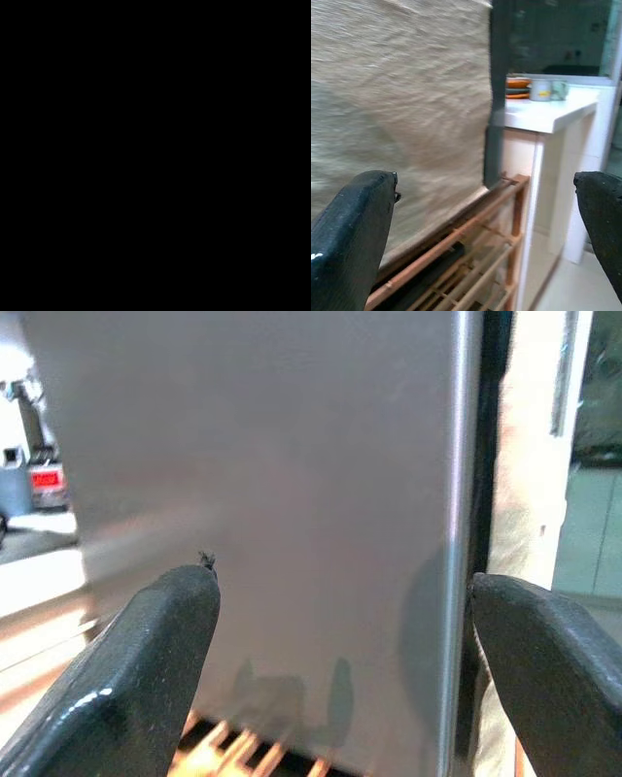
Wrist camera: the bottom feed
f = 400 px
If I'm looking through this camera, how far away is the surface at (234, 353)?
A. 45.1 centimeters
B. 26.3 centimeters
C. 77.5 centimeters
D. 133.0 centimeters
B
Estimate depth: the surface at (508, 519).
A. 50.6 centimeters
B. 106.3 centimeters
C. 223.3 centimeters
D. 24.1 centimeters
D
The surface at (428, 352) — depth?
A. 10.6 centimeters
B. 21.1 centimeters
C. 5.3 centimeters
B
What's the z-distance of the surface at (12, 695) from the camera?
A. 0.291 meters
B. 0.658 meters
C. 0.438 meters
C
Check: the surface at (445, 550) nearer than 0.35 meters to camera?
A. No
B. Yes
B
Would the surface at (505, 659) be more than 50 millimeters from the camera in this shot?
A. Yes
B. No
A
